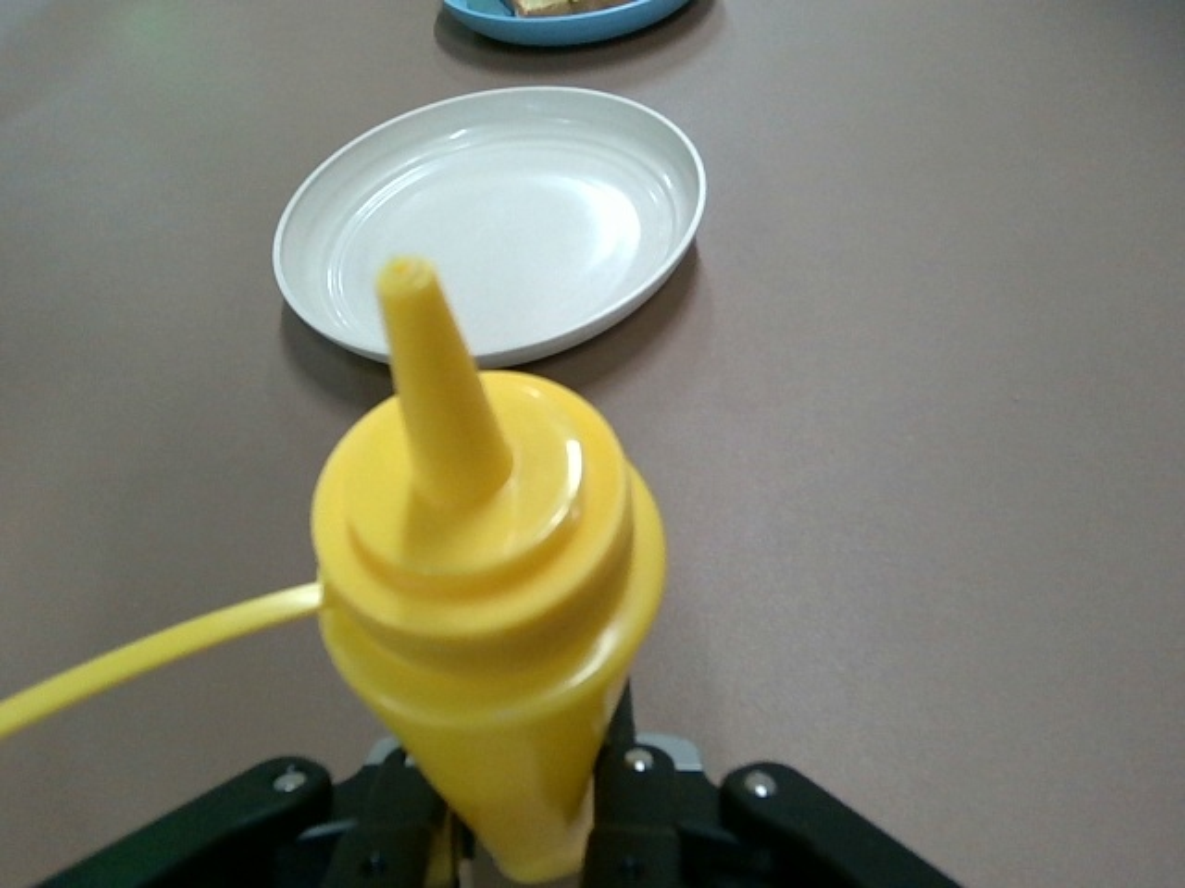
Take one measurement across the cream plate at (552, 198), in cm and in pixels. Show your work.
Actual size: about 19.2 cm
Edges: (277, 282), (703, 176)
Apparent size = sqrt((703 - 277)^2 + (282 - 176)^2) = 439 px
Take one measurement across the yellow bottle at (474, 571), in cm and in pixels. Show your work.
Actual size: about 3.8 cm
Edges: (313, 523), (649, 624)
Apparent size = sqrt((649 - 313)^2 + (624 - 523)^2) = 351 px
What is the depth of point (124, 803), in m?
0.209
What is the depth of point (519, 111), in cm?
38.0
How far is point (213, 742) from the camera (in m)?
0.217
